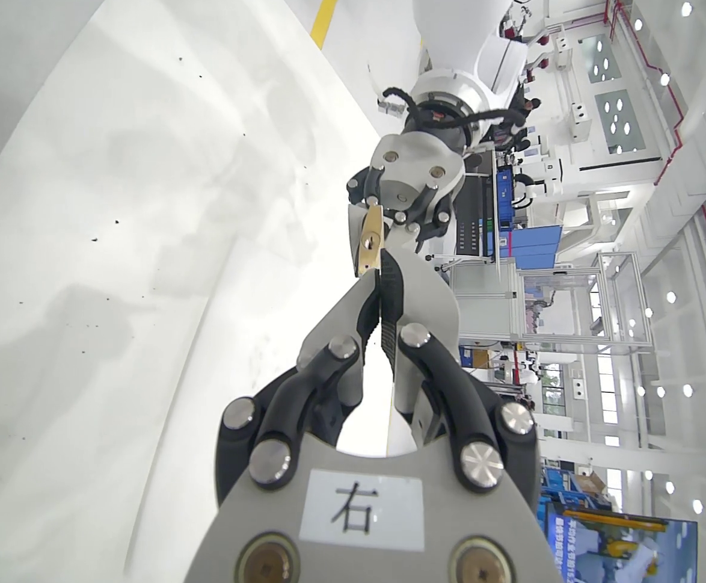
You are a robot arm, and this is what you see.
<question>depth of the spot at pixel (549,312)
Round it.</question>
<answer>About 3.1 m.</answer>
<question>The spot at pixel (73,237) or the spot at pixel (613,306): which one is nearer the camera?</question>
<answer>The spot at pixel (73,237).</answer>
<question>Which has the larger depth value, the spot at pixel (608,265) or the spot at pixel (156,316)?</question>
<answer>The spot at pixel (608,265).</answer>
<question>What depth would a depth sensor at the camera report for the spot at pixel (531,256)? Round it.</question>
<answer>About 7.0 m.</answer>
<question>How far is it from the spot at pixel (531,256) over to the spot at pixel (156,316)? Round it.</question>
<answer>About 8.3 m.</answer>
